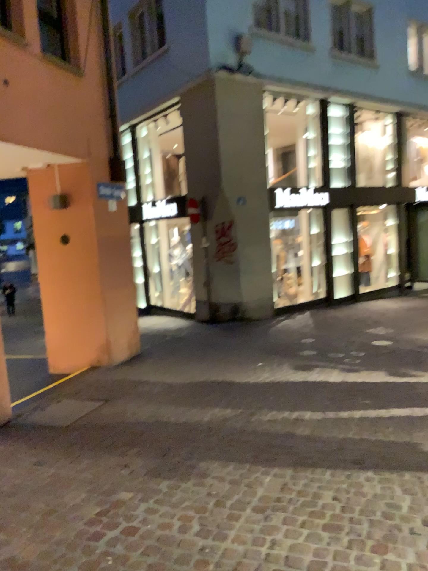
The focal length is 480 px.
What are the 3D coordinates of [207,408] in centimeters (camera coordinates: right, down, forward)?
(-5, 123, 454)

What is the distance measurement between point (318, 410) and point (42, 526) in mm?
2591

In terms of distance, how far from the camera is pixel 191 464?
335 cm

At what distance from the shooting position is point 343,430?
3852 millimetres

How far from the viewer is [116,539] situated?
96.2 inches

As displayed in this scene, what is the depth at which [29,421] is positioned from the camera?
4.28 meters

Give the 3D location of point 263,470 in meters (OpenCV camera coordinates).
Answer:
(0.34, 1.29, 3.20)

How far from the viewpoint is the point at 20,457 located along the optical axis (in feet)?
11.6

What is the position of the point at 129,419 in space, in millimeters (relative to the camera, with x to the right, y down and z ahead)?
(-756, 1263, 4289)

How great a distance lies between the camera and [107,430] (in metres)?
4.03

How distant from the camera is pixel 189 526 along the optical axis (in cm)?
256

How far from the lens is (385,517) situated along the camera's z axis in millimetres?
2566

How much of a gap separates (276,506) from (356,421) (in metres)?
1.56

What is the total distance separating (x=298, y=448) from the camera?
139 inches
